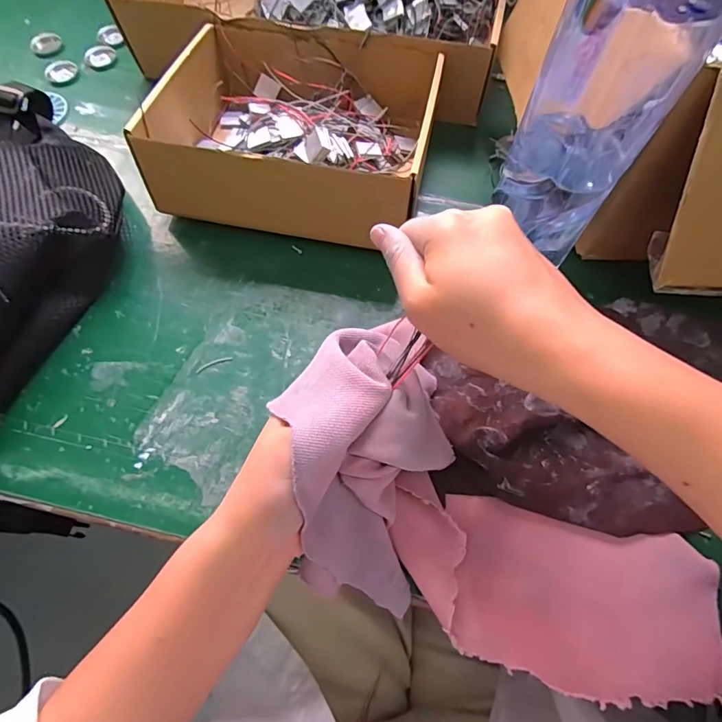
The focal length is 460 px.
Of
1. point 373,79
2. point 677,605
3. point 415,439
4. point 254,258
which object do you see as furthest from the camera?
point 373,79

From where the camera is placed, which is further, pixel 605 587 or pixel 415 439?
pixel 605 587

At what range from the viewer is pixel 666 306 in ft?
1.119

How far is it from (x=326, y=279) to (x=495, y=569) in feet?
0.764

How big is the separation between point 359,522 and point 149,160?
29.3 cm

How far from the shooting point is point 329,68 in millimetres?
404

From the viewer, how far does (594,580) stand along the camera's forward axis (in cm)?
26.8

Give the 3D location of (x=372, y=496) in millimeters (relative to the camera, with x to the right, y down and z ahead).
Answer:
(6, 74, 250)

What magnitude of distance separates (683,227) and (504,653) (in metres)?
0.260

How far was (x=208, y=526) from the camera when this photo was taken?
0.230 metres

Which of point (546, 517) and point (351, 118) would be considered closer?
point (546, 517)

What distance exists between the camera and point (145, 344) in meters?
0.337

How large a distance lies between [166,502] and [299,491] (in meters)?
0.133

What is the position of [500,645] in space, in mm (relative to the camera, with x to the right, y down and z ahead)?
(79, 162, 260)

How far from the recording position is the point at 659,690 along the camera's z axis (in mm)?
248

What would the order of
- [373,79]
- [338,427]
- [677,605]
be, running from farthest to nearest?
[373,79]
[677,605]
[338,427]

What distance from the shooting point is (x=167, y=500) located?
29.3cm

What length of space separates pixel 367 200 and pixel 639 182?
188 mm

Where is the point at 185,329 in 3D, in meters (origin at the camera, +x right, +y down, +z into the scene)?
(-0.131, -0.023, 0.342)

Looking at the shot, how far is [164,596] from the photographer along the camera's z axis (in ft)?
0.754

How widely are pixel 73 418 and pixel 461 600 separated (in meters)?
0.280

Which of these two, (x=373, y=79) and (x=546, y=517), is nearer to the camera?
(x=546, y=517)

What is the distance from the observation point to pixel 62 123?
17.67 inches
